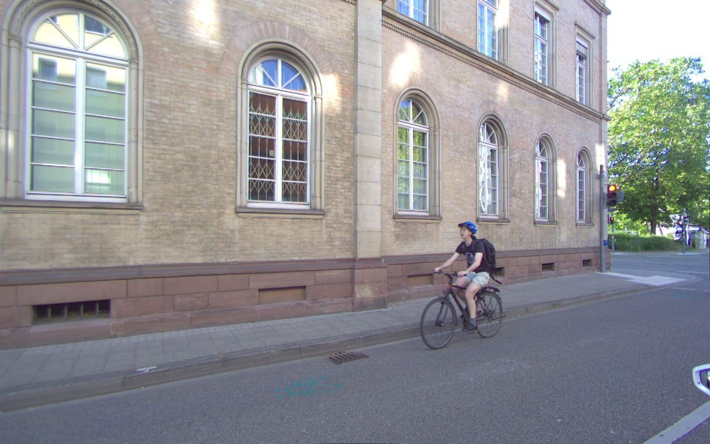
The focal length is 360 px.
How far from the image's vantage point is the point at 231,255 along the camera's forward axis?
233 inches

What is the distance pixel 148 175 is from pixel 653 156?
127 feet

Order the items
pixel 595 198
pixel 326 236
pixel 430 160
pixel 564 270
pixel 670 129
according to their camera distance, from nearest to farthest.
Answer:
pixel 326 236 < pixel 430 160 < pixel 564 270 < pixel 595 198 < pixel 670 129

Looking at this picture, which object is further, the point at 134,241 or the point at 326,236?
the point at 326,236

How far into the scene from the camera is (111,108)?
5.76 metres

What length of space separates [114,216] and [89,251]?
554 millimetres

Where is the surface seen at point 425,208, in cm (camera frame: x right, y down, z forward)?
(163, -38, 880)

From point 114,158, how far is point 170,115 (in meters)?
1.16

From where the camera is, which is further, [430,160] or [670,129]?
[670,129]

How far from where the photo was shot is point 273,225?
20.5 feet

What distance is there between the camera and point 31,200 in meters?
4.70

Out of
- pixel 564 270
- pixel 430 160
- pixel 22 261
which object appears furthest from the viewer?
pixel 564 270

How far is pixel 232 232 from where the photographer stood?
589 cm

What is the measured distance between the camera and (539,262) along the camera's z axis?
40.8ft

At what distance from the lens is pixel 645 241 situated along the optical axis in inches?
1208

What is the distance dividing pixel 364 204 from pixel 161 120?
3.62 m

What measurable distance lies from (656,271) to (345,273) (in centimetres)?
1342

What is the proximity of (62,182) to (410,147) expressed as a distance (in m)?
6.84

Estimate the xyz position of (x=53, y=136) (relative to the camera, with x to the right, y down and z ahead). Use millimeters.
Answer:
(-4233, -1178, 5068)

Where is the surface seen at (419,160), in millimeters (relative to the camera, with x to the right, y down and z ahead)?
(1491, -1481, 8770)

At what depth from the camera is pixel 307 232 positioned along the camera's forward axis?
258 inches

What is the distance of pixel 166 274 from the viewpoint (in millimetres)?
5379

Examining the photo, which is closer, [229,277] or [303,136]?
[229,277]
